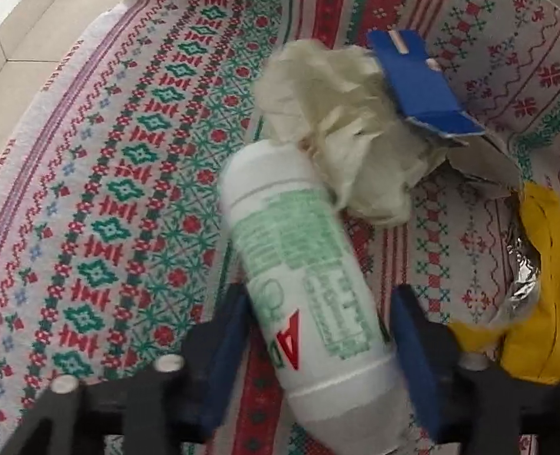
Ranking the surface at (15, 104) and the surface at (148, 216) by depth, the farther comes out as the surface at (15, 104).
Ranking the surface at (472, 405) and the surface at (510, 95) by depth, the farther comes out as the surface at (510, 95).
The depth at the surface at (350, 58) is 12.3 cm.
From where the picture was taken, the surface at (203, 274) is about 13.2 cm away.
The surface at (507, 32) sits 13.1 cm from the camera.
The surface at (15, 104) lies at a distance from the surface at (148, 216) of about 58.1 cm.
